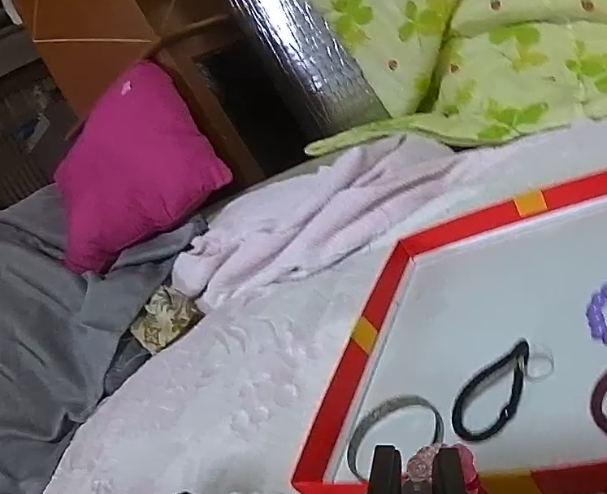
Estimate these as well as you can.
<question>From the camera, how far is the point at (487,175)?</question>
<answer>Somewhere near 57.0 centimetres.</answer>
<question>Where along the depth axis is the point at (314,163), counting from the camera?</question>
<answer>87.7 centimetres or so.</answer>
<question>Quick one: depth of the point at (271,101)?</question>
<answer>I'd estimate 116.5 centimetres.</answer>
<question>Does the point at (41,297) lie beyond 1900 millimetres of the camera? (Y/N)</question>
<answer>N.</answer>
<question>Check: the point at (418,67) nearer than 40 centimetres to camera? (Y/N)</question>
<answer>N.</answer>
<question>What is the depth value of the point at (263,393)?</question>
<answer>The camera is 42.3 centimetres from the point at (263,393).</answer>
